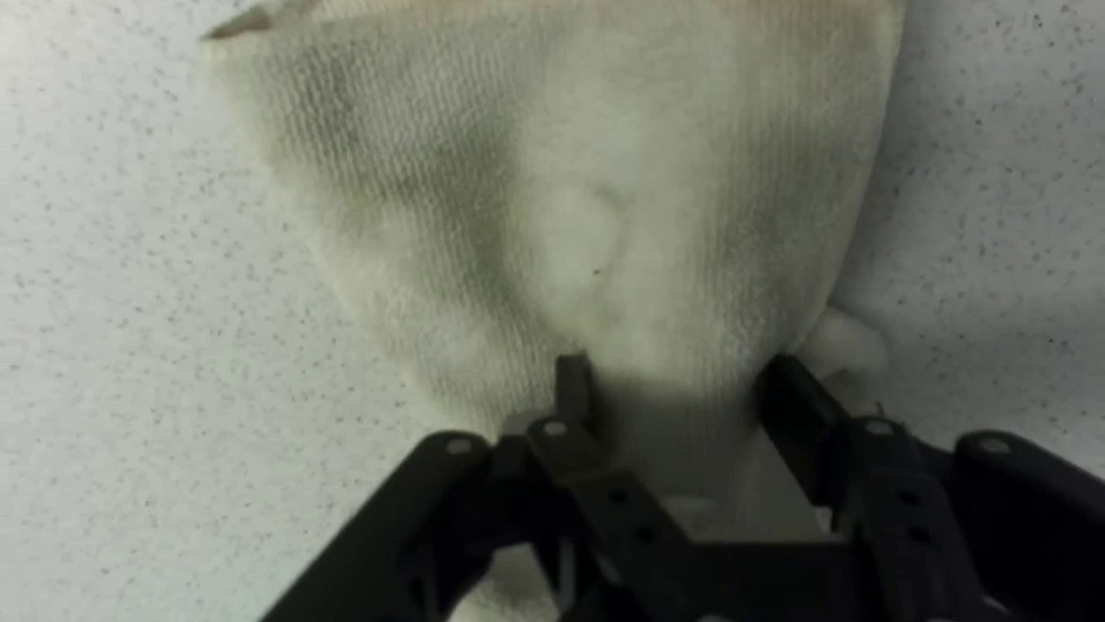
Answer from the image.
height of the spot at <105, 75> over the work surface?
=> It's 0 mm up.
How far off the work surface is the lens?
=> It's 173 mm up.
